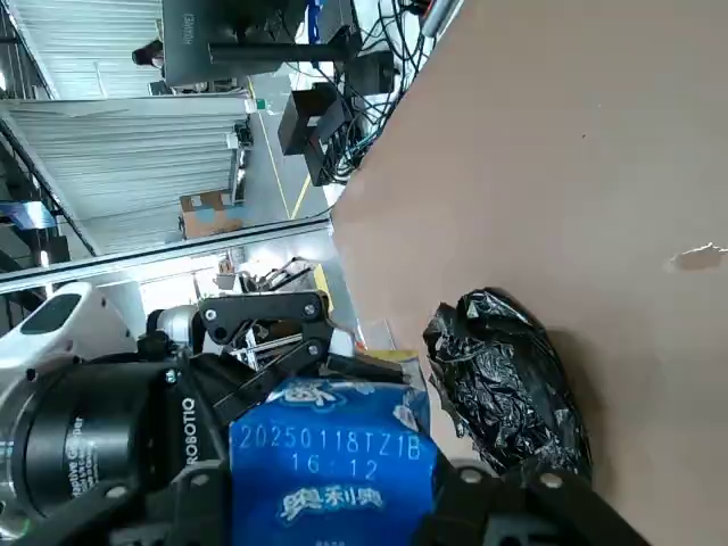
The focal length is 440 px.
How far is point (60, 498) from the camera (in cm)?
16.5
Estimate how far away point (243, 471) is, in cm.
11.8
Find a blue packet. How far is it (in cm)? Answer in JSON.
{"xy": [334, 457], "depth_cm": 11.8}
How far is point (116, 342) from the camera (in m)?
0.229
